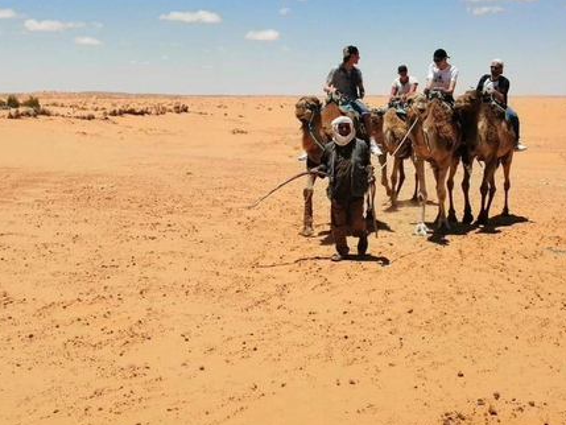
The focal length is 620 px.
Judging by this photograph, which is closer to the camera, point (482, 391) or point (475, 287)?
point (482, 391)

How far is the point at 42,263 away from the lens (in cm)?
853

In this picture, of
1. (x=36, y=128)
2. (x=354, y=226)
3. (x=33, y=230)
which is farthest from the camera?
(x=36, y=128)

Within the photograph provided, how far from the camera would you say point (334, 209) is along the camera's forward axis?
8.27 meters

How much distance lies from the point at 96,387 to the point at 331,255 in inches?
163

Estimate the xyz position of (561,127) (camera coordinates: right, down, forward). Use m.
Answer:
(14.32, -4.37, 31.22)

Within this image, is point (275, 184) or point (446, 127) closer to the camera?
point (446, 127)

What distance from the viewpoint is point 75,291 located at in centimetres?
754

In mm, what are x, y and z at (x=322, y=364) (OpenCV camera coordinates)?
(367, 1398, 5675)

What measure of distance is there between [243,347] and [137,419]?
54.0 inches

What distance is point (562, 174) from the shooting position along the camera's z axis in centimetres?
1727

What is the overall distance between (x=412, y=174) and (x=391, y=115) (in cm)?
554

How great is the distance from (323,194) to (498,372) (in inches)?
318

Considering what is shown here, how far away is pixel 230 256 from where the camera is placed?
348 inches

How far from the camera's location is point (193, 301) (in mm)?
7171

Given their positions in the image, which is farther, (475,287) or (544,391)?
(475,287)

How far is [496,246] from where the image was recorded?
898 cm

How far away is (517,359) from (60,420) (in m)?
4.01

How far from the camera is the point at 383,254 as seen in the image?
8.75 m

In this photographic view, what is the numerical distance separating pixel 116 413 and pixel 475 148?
23.2ft

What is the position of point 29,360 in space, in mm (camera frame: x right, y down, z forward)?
(-2355, 1384, 5878)

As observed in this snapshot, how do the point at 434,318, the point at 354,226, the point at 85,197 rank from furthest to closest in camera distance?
the point at 85,197, the point at 354,226, the point at 434,318

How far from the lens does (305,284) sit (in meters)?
7.63
